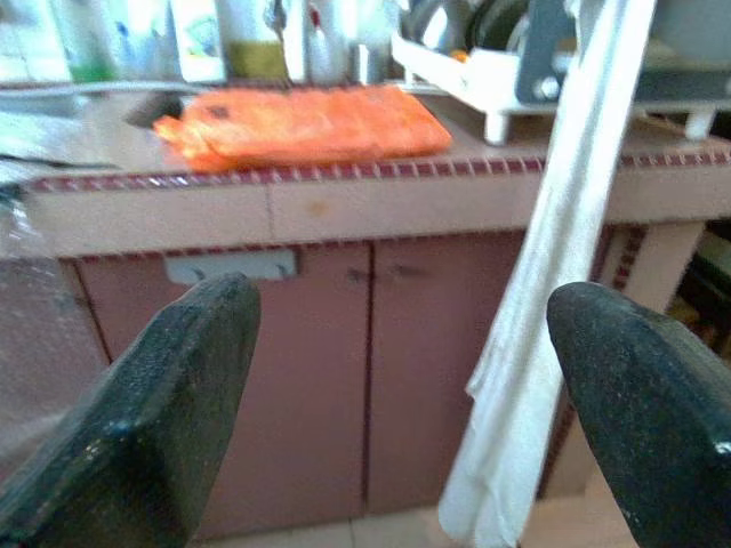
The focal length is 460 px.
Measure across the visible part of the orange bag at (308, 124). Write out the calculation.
Real size ≈ 29.8 cm
Opposite edges: (157, 133), (435, 117)
Size in the image = √((435 − 157)² + (133 − 117)²) = 278 px
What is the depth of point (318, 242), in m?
0.487
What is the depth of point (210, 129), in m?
0.425
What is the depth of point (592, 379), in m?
0.083
